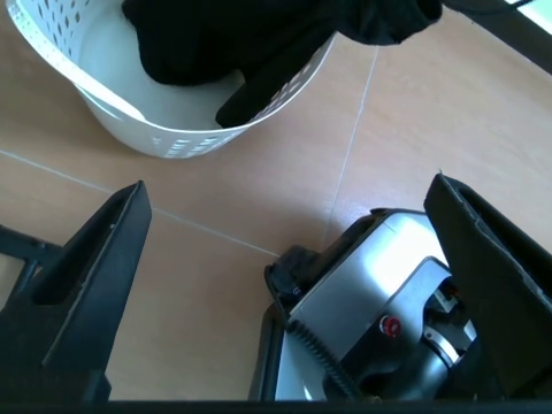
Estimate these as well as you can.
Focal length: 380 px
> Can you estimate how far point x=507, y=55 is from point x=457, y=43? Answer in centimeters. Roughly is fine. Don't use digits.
Twenty-one centimetres
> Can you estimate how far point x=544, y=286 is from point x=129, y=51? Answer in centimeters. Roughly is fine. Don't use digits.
Seventy-seven centimetres
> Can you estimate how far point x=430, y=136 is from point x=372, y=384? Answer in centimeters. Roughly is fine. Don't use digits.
Sixty-nine centimetres
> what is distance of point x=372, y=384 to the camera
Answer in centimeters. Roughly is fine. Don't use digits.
Sixty centimetres
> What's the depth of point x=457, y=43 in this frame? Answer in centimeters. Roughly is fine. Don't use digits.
One hundred eleven centimetres
